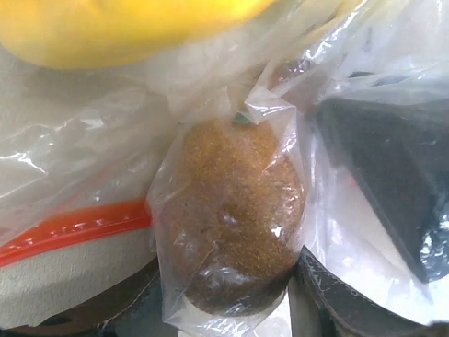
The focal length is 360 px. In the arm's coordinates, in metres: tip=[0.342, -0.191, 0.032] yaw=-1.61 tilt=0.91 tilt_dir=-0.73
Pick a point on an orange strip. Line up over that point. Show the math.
Orange strip: pixel (79, 226)
Spot straight below the gripper: (211, 238)
Offset right in the picture ≈ -0.056 m
Offset up in the picture ≈ 0.015 m
Picture right, in the arm's axes = (cos(yaw), sin(yaw)) = (cos(-1.61), sin(-1.61)) = (-0.039, -0.999)
Picture up, in the arm's axes = (-sin(yaw), cos(yaw)) = (0.999, -0.039)
Move = offset right · picture right + offset up · picture up = -0.056 · (-0.039, -0.999) + 0.015 · (0.999, -0.039) = (0.017, 0.055) m
Goal = tip + move = (0.342, -0.191) + (0.017, 0.055) = (0.359, -0.136) m
Distance to move = √(0.017² + 0.055²) = 0.058 m
Lined up to begin with (within 0.02 m)? 0.058 ≥ 0.02, so no
